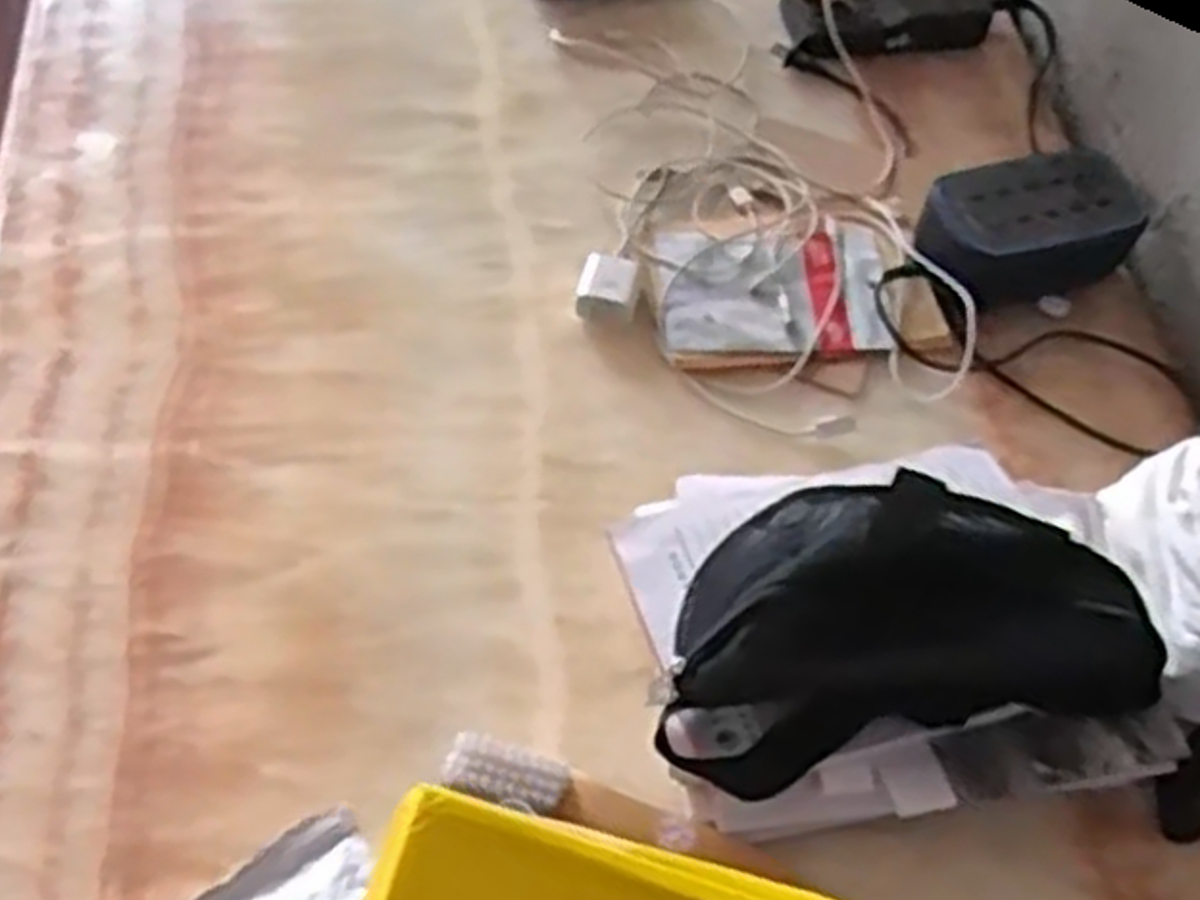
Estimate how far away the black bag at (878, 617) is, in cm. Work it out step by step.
Opposite edges: (654, 738), (1153, 623)
Actual span ≈ 29.8 cm
Span in the image = √((1153 − 654)² + (738 − 623)²) = 512 px
Focal length ≈ 1320 px
Distance from the camera = focal length × actual span / span in the image = 1320 × 29.8 / 512 = 76.8 cm
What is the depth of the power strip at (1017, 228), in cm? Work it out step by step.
Opposite edges: (920, 253), (1146, 202)
Actual span ≈ 17.1 cm
Span in the image = √((1146 − 920)² + (253 − 202)²) = 232 px
Distance from the camera = focal length × actual span / span in the image = 1320 × 17.1 / 232 = 97.3 cm
